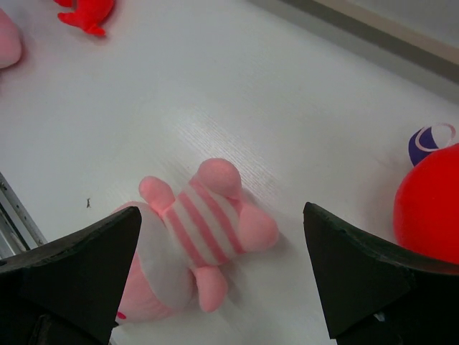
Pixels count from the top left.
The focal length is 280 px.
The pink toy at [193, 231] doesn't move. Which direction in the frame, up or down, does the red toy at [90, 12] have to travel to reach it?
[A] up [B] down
B
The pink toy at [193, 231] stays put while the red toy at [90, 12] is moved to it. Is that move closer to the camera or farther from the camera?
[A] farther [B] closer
B
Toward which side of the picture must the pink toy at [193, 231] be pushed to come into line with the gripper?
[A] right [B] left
A
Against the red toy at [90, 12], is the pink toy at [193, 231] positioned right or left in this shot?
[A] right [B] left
A
